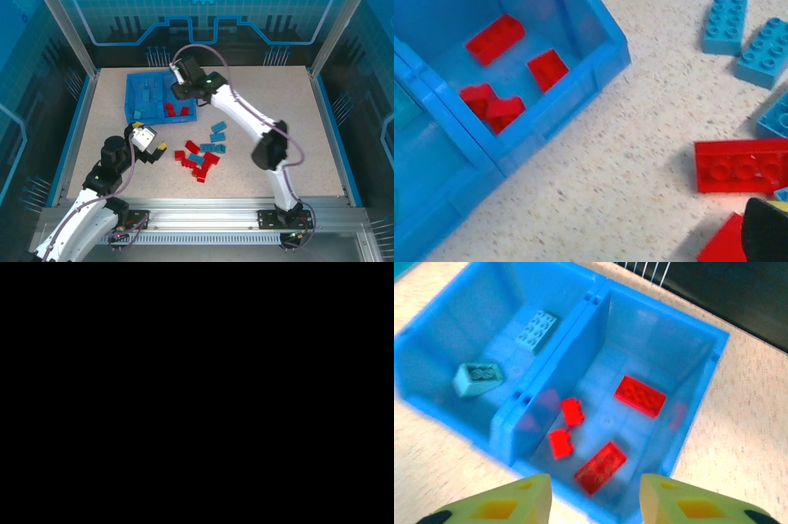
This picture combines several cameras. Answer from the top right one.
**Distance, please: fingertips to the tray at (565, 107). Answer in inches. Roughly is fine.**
9

